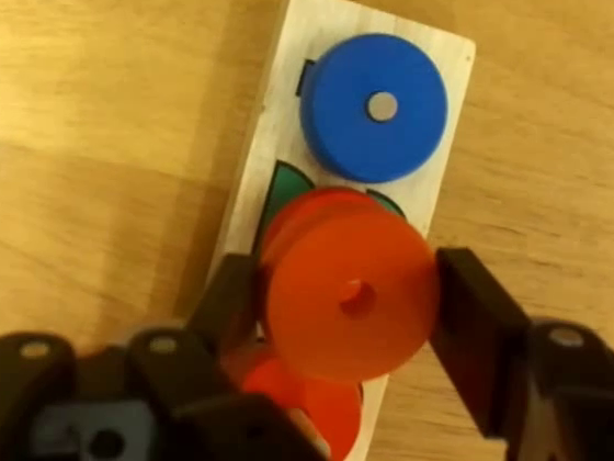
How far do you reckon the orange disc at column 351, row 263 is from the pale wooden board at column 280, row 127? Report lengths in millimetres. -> 63 millimeters
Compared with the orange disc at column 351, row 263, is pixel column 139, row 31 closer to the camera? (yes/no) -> no
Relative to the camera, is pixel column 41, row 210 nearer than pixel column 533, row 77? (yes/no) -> yes
